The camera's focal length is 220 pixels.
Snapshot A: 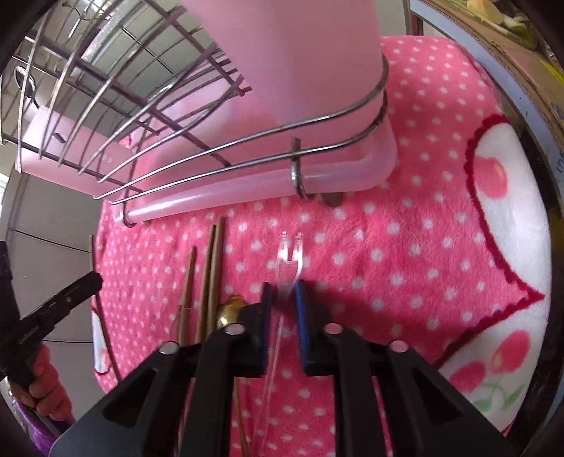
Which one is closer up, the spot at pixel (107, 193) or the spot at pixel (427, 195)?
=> the spot at pixel (427, 195)
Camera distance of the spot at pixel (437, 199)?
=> 10.4 cm
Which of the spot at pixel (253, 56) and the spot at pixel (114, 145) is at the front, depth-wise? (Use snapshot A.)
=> the spot at pixel (253, 56)
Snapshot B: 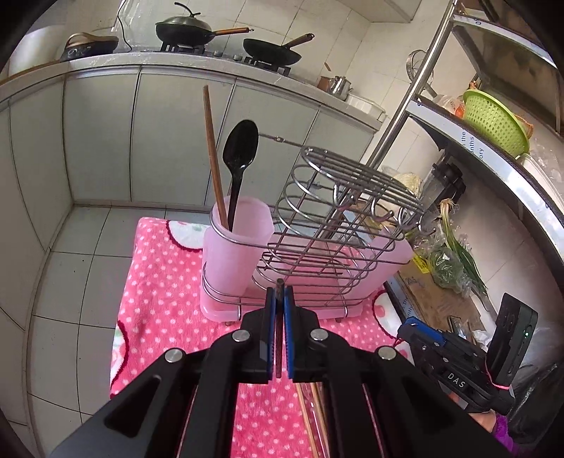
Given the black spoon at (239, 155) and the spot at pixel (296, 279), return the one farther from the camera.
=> the spot at pixel (296, 279)
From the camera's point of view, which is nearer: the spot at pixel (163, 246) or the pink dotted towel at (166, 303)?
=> the pink dotted towel at (166, 303)
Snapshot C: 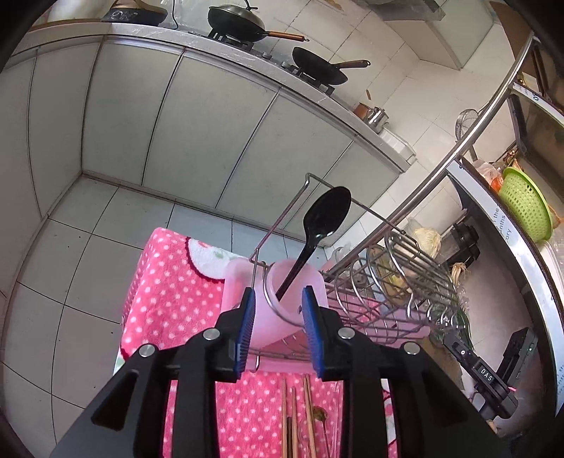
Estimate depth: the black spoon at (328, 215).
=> 17.4 cm
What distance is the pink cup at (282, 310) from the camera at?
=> 16.0 cm
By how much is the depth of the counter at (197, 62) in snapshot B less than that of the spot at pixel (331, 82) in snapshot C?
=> 29.3 cm
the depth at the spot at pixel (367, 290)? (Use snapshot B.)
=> 31.8 cm
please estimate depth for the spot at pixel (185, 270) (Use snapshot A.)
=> 16.3 cm
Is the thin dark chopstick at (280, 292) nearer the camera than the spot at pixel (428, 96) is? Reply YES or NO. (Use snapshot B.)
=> YES
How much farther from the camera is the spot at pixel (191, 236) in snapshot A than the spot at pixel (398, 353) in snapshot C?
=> 10.4 cm
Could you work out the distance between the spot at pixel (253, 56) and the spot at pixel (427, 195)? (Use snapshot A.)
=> 11.6 cm
